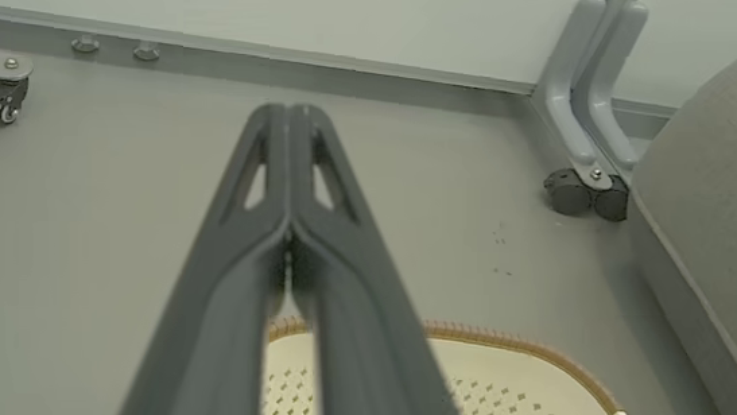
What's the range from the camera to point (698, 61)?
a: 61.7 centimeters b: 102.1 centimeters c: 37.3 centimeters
b
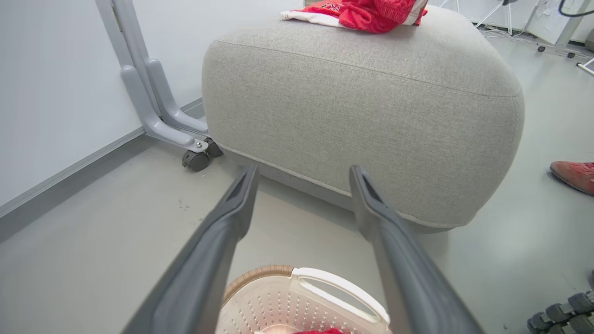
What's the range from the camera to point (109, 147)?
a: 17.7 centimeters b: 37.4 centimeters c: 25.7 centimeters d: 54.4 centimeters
d
